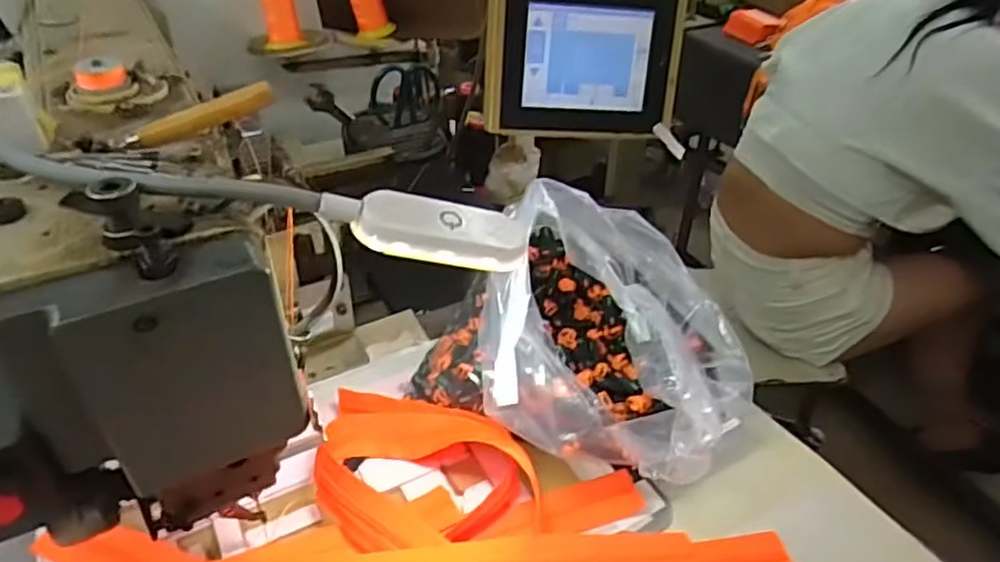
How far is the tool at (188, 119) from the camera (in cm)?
33.2
